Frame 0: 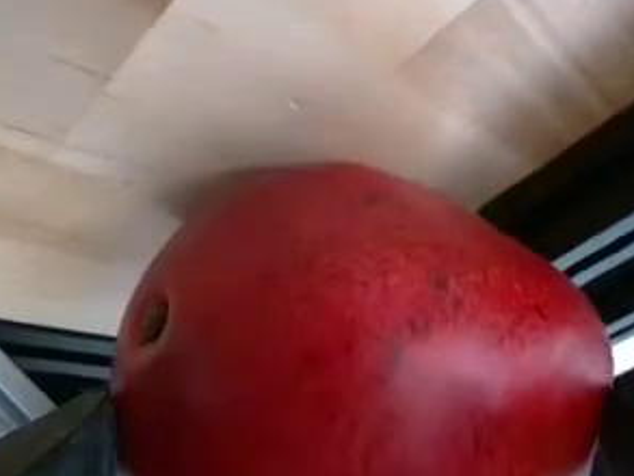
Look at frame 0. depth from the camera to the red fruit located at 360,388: 9.2 cm
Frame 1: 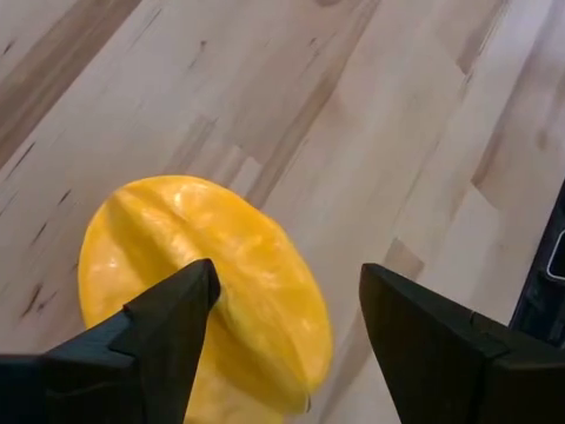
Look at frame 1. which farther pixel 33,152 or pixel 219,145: pixel 219,145
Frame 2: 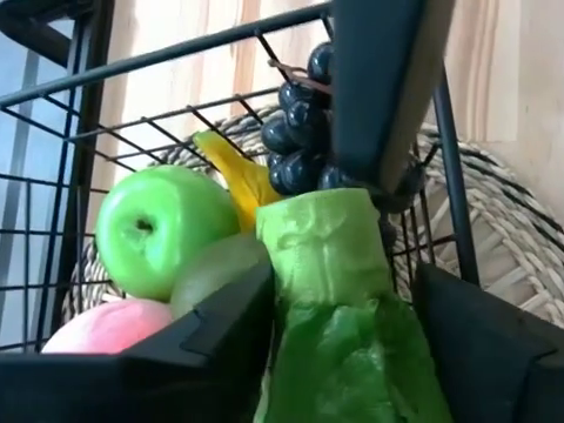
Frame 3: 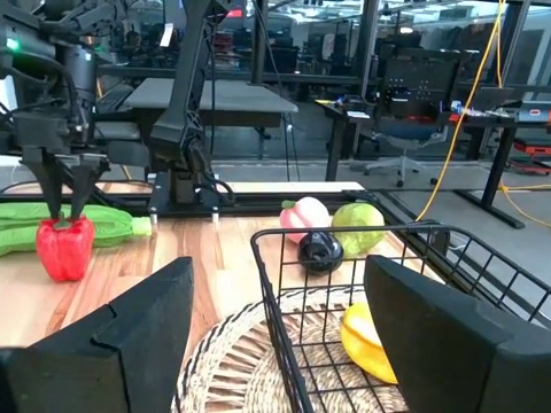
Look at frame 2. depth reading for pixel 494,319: 6.7 cm
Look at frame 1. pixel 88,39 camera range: 14.7 cm
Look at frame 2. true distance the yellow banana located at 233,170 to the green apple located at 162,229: 4.7 cm
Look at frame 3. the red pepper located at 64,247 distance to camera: 41.9 cm
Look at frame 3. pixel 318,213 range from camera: 56.2 cm
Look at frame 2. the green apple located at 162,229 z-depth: 20.2 cm
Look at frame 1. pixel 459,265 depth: 25.8 cm
